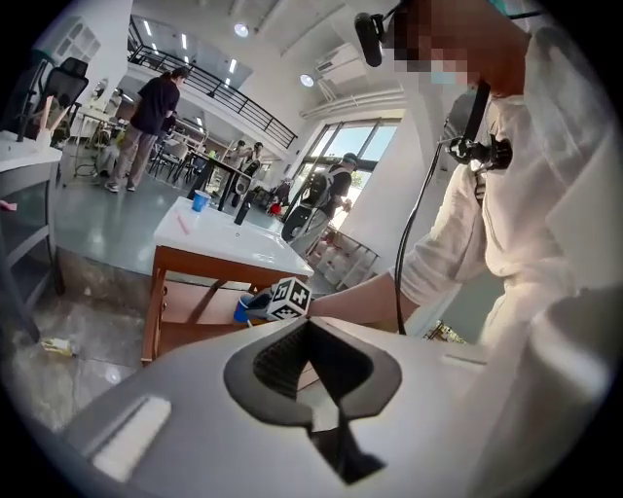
From the camera's viewpoint, the farther of point [343, 350] and point [268, 241] is point [268, 241].
Point [178, 313] is at a depth of 43 centimeters.
Between point [379, 270] and point [283, 112], the more distant from the lens is point [283, 112].
The estimated depth of point [348, 247] from the camera is 244 centimeters.
Point [272, 178] lies at roughly 564 centimeters from the camera.
